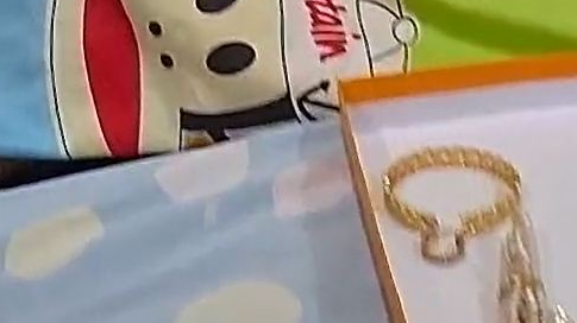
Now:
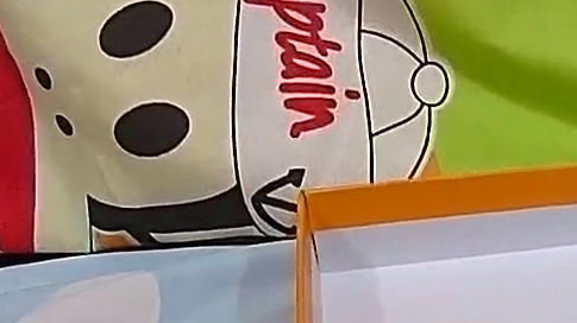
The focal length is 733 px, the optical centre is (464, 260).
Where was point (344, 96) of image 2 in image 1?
[351, 38]
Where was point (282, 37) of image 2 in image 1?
[309, 3]
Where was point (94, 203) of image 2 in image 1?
[185, 113]
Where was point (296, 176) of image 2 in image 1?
[325, 85]
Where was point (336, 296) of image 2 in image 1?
[359, 140]
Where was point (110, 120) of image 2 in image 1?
[203, 54]
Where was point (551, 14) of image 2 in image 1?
out of view
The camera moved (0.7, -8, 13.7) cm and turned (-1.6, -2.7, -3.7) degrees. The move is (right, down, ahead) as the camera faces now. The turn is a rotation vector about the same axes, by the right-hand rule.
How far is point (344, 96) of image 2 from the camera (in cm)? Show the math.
Same point in image 1: (351, 38)
Lens distortion: too large to triangulate
Depth by eye: about 25.6 cm
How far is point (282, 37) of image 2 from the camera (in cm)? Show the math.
Same point in image 1: (309, 3)
Lens distortion: too large to triangulate
Depth by eye: about 25.3 cm
